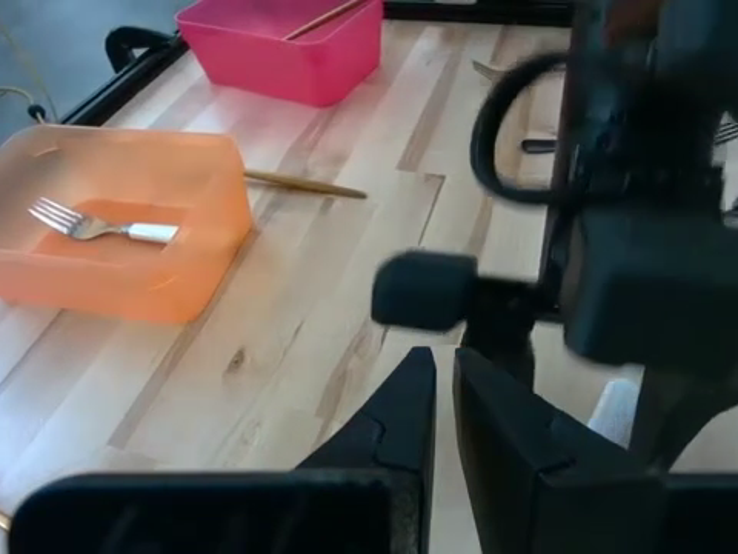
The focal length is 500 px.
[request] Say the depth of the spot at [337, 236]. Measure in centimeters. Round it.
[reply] 37 cm.
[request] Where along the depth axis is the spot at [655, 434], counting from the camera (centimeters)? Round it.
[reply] Approximately 19 cm.
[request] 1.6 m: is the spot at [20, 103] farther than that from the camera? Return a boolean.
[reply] True
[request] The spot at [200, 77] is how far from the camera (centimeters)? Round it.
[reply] Close to 56 cm.
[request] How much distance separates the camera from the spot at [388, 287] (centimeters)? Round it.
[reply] 20 cm from the camera.
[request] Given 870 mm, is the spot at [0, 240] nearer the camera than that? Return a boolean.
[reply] True
